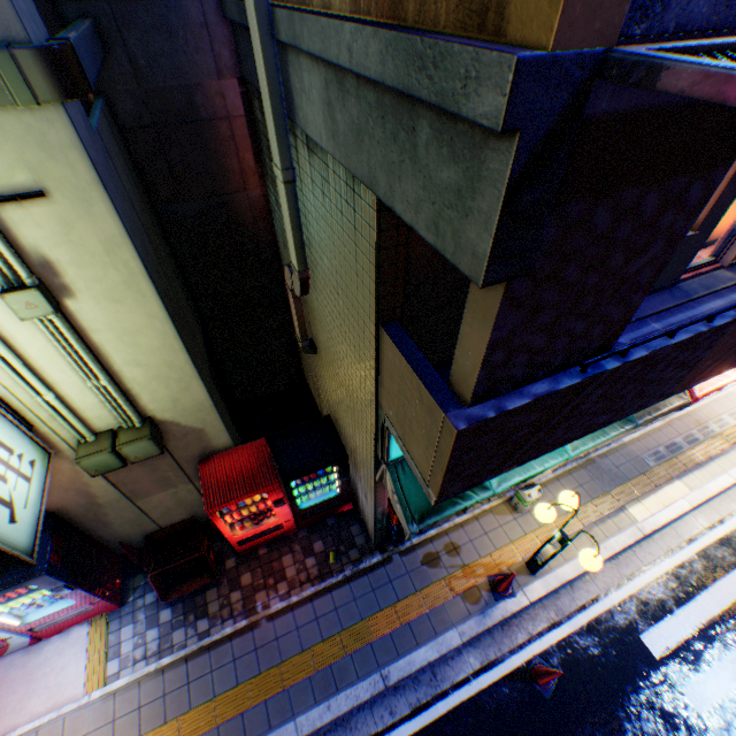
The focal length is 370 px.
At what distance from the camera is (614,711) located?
556 centimetres

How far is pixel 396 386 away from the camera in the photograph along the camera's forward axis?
10.6ft

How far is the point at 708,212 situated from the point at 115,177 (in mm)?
6579

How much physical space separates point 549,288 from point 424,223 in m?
0.75

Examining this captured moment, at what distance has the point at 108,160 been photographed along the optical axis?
143 inches

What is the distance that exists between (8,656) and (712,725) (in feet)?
35.8

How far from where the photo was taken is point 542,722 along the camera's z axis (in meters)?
5.48

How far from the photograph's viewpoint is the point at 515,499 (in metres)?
7.31

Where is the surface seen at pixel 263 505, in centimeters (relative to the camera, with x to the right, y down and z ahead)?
(-177, 234, 626)

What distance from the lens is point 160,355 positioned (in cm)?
446

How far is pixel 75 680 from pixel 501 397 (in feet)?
25.7

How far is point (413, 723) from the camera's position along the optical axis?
5.49 meters

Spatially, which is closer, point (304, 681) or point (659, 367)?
point (659, 367)

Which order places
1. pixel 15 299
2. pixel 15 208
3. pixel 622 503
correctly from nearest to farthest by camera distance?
pixel 15 208
pixel 15 299
pixel 622 503

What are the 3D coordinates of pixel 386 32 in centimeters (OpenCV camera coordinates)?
(8, -137, 151)

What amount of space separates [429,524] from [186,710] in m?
4.67

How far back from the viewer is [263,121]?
187 inches

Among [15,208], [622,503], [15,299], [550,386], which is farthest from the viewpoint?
[622,503]

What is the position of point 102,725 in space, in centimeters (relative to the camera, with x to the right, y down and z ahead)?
(-386, 520, 536)

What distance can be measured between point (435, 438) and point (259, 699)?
5656 mm

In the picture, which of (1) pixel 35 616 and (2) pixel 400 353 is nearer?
(2) pixel 400 353

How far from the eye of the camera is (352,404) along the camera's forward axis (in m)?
4.94

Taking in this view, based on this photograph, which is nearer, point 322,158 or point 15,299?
point 322,158
